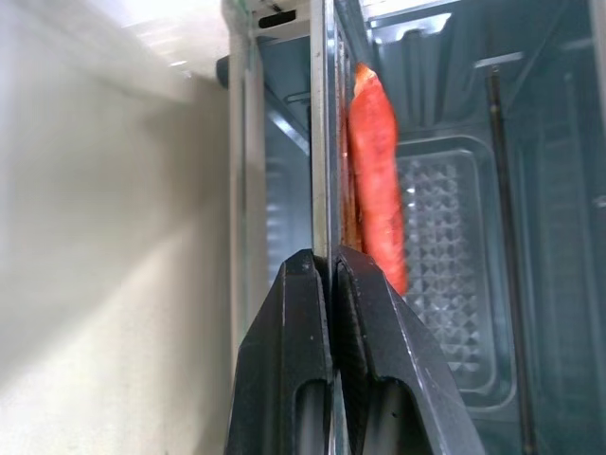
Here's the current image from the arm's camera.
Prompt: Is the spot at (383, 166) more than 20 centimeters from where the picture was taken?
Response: nope

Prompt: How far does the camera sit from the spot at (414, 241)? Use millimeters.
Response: 289 millimeters

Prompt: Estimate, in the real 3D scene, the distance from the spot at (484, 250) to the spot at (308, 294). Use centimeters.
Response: 23.9 centimeters

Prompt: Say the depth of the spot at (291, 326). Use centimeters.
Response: 6.4 centimeters

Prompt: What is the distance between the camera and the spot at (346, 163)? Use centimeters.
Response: 11.7 centimeters

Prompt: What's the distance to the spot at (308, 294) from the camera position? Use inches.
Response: 2.8 inches

